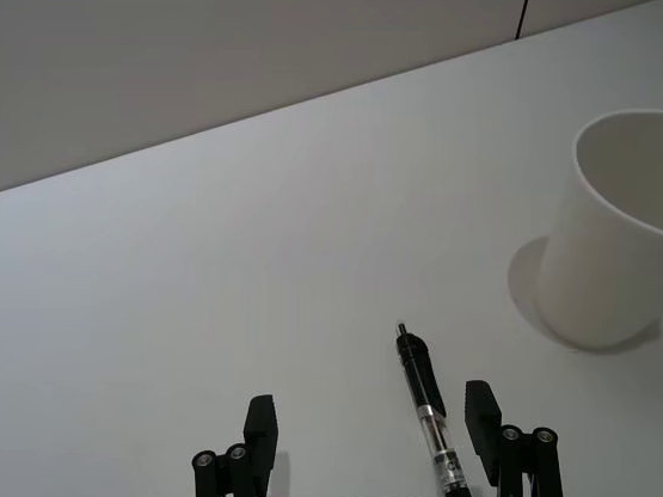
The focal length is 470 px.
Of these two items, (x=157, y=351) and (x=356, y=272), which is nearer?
(x=157, y=351)

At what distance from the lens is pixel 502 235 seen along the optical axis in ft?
1.068

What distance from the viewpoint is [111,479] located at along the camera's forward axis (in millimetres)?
236

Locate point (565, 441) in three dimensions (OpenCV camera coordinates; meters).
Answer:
(0.121, 0.100, 0.237)

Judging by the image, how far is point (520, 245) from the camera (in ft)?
1.049

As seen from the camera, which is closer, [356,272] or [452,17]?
[356,272]

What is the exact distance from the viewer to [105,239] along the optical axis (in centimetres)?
33.6

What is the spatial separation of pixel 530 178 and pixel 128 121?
1.059 feet

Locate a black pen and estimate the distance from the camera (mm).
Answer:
[431,418], 236 mm

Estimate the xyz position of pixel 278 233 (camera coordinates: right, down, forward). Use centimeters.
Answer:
(-3.7, -1.0, 33.2)

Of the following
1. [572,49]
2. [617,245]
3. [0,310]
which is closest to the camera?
[617,245]

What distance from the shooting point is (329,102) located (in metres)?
0.433

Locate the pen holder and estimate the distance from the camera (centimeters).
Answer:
(626,231), 19.0 centimeters

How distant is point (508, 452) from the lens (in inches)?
5.98

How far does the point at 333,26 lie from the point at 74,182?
247mm

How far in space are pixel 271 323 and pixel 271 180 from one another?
4.96 inches

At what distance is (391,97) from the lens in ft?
1.425

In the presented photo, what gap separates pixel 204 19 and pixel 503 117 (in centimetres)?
25.9

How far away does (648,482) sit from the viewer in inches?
8.79
